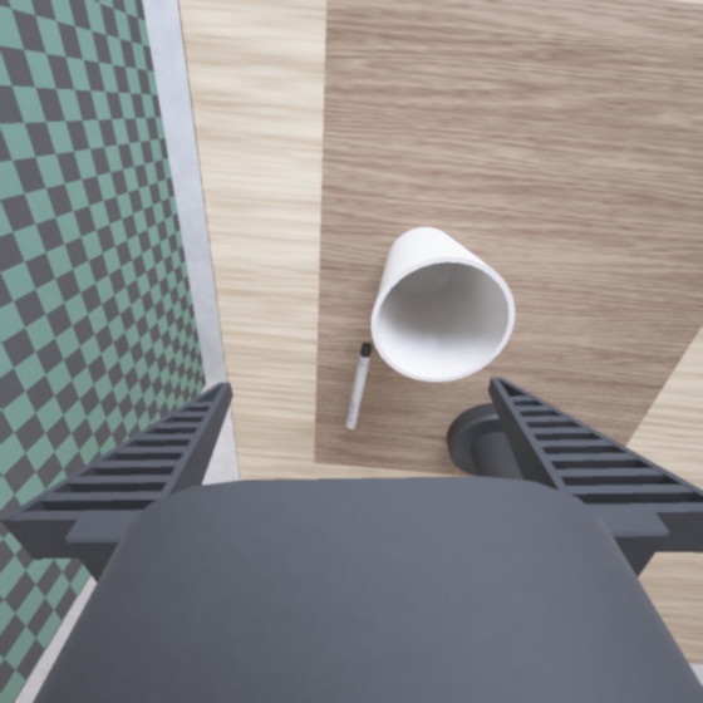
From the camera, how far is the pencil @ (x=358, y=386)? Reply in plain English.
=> The camera is separated from the pencil @ (x=358, y=386) by 0.367 meters.
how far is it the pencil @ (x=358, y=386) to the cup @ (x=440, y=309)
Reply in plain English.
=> Going straight from the pencil @ (x=358, y=386) to the cup @ (x=440, y=309) covers 0.114 meters.
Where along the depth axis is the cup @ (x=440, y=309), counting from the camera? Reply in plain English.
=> The cup @ (x=440, y=309) sits 0.297 meters from the camera.
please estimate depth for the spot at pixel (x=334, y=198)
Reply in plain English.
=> The scene depth at the spot at pixel (x=334, y=198) is 0.287 meters.
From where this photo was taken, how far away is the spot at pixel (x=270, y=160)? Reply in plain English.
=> Looking through the camera, the spot at pixel (x=270, y=160) is about 0.275 meters away.
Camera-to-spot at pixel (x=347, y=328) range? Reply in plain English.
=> Relative to the camera, the spot at pixel (x=347, y=328) sits at a depth of 0.345 meters.
